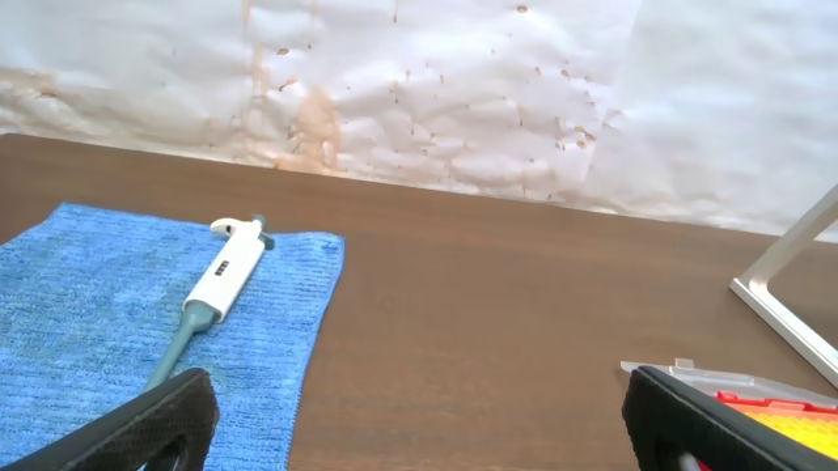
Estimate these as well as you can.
Query: Project the fingertip-to-blue cloth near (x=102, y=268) vector onto the approach axis: how long is it?
Result: It's 22.4 cm.
